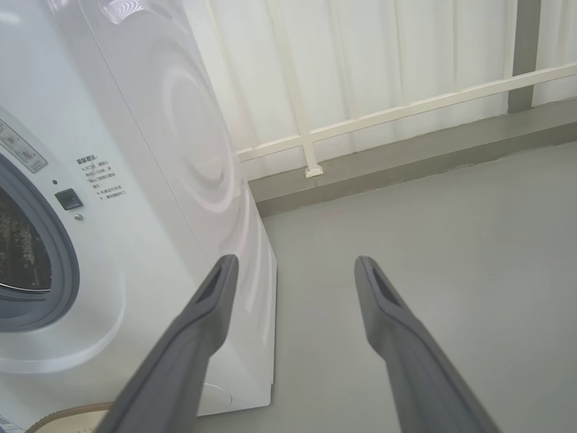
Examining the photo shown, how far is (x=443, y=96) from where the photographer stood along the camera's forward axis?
3.765ft

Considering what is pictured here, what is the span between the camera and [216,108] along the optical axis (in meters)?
0.66

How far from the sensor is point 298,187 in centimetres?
121.8

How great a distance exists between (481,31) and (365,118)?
481 millimetres

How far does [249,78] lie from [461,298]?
1.03 meters

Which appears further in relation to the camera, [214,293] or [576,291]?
[576,291]

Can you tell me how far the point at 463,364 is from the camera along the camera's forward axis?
0.50 meters

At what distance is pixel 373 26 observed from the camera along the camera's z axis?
1081 millimetres

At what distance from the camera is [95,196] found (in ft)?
1.01

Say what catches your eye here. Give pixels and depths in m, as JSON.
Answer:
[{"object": "washing machine", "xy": [155, 150], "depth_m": 0.348}, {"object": "white railing", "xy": [402, 106], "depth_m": 1.195}]

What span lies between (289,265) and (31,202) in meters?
0.66

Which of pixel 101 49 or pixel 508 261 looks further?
pixel 508 261

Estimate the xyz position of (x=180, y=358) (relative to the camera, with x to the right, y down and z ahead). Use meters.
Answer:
(-0.026, 0.034, 0.068)

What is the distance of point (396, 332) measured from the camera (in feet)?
0.25

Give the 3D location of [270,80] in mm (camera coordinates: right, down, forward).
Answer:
(-70, -515, 1167)

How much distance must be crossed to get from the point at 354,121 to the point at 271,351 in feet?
3.06

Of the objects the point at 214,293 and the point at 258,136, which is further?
the point at 258,136

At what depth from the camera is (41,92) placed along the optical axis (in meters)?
0.26
